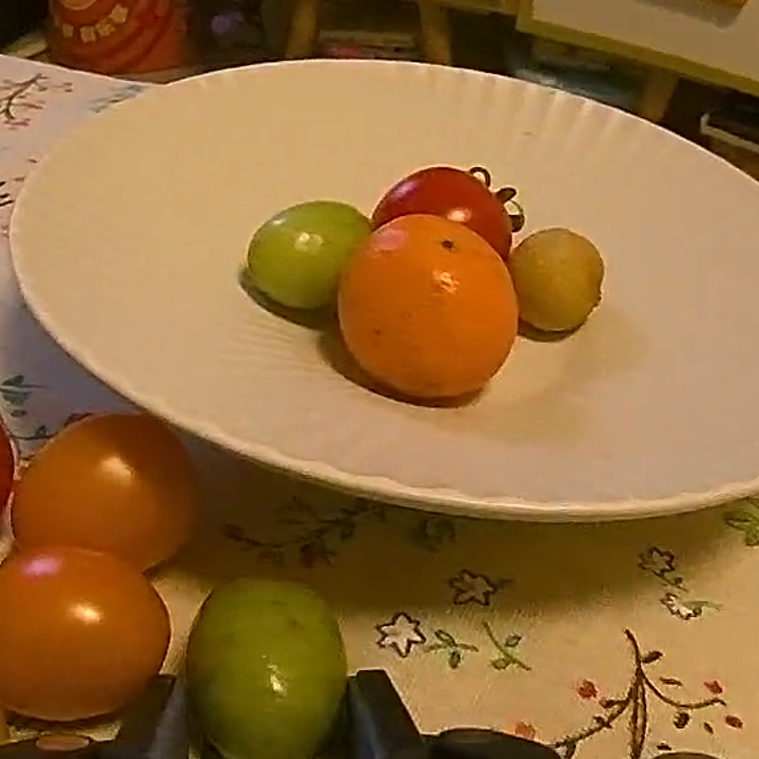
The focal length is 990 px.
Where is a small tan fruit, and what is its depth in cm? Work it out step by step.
Position in the image: (557, 279)
Edge pixels: (549, 228), (570, 332)
Span in pixels = sqrt((570 - 549)^2 + (332 - 228)^2) = 106 px
Actual span: about 2.7 cm
Distance = focal length * actual span / span in pixels = 990 * 2.7 / 106 = 25.2 cm
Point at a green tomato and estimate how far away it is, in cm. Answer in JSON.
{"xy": [270, 672], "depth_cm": 14.0}
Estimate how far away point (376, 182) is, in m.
0.287
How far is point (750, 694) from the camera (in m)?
0.168
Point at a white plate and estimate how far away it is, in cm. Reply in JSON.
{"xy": [139, 191], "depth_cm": 24.9}
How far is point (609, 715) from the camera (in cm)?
16.5
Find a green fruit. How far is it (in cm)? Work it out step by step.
Position in the image: (303, 250)
Edge pixels: (274, 309), (328, 201)
Span in pixels = sqrt((328 - 274)^2 + (309 - 201)^2) = 121 px
Actual span: about 3.0 cm
Distance = focal length * actual span / span in pixels = 990 * 3.0 / 121 = 24.5 cm
